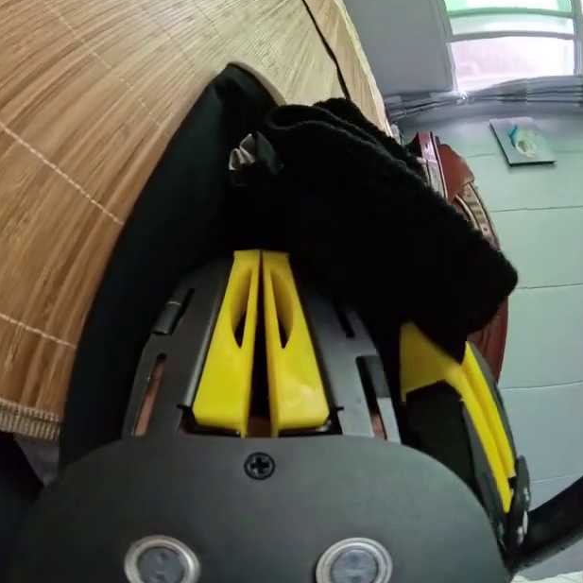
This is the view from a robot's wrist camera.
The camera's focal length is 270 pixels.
1. Tell me the distance from the camera to point (313, 87). Use centimetres. A rough figure will do. Number only.
46
2. Tell me the distance from the camera to point (334, 63). Use centimetres. A rough figure will do. Number only.
62
3. Tell me the distance from the camera to point (430, 128). Use centimetres. A rough figure will do. Number only.
231
4. Tell me the distance from the camera to point (148, 171). Use centimetres. A rough figure will do. Number only.
16
5. Tell me the distance from the camera to point (417, 102). Use centimetres. A rough figure will do. Number only.
210
6. Tell me the distance from the camera to point (153, 28). Use centimetres. A rough figure will do. Number only.
13
